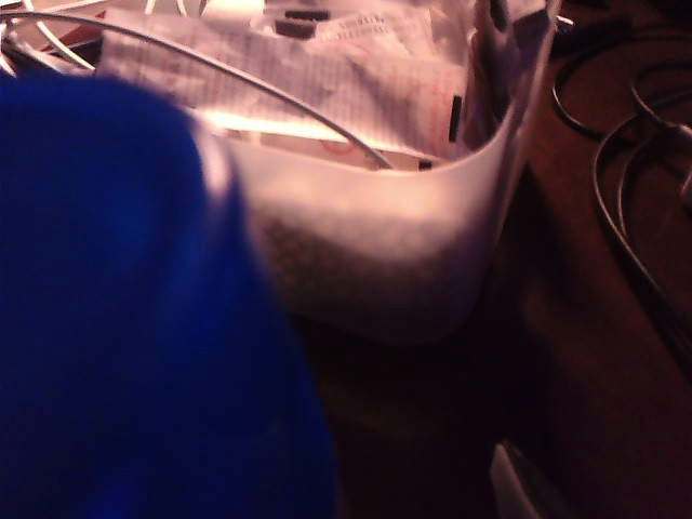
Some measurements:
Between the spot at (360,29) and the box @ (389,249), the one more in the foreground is the box @ (389,249).
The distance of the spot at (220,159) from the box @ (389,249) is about 6.1 centimeters.
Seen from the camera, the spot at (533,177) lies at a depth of 24.6 centimeters.
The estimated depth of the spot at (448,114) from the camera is 19.2 centimeters.
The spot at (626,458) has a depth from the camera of 15.8 centimeters.
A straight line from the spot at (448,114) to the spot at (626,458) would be 13.5 centimeters long.
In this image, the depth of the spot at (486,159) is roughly 13.1 centimeters.
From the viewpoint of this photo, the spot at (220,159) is 15.6 centimeters away.
